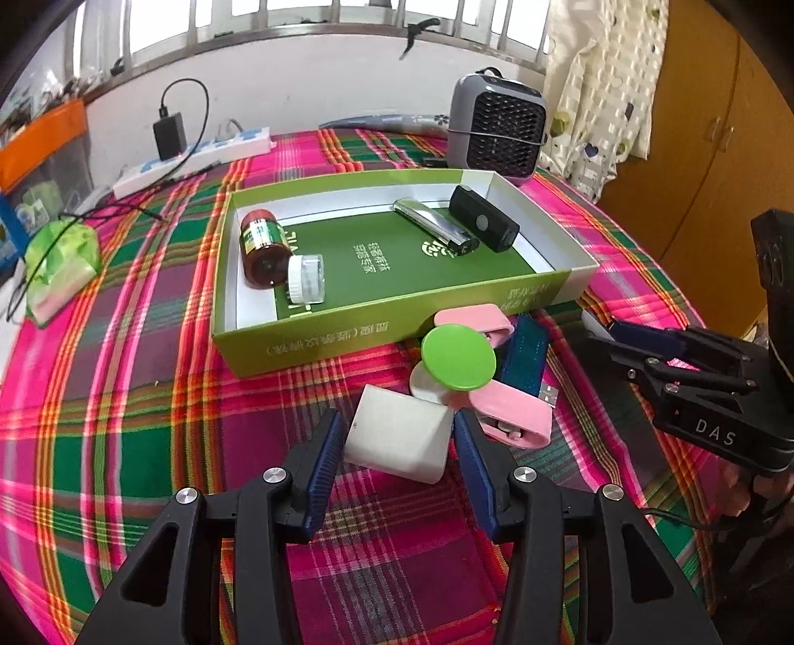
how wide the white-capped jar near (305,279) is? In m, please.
0.020 metres wide.
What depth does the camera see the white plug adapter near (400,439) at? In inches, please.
Looks like 4.4 inches.
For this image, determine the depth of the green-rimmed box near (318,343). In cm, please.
That's 13.9 centimetres.
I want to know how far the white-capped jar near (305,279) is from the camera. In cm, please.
Close to 15.3 centimetres.
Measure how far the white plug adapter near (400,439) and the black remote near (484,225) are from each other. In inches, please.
Around 7.1 inches.
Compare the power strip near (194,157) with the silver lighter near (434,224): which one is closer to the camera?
the silver lighter
